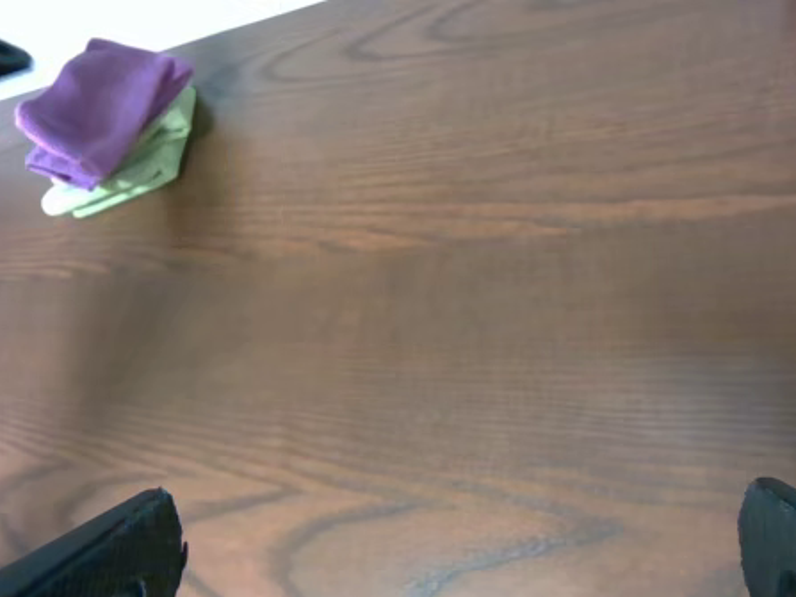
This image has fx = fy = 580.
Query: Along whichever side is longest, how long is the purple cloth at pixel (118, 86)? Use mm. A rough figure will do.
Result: Approximately 160 mm
